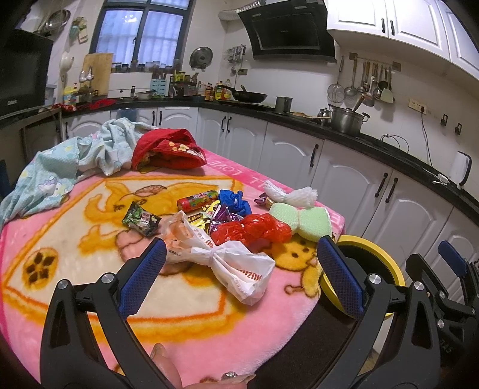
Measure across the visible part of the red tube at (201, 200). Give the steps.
Real size ≈ 8.9 cm
Endpoints: (177, 207), (217, 196)
Size in the image = √((217 - 177)² + (207 - 196)²) = 41 px
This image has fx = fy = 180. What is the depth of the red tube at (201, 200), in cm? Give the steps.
Depth = focal length · real size / size in the image = 180 · 8.9 / 41 = 39.1 cm
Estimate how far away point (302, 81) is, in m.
1.350
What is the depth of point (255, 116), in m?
1.158
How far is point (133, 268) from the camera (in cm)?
7.4
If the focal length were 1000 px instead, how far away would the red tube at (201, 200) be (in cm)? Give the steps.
Depth = focal length · real size / size in the image = 1000 · 8.9 / 41 = 217.1 cm
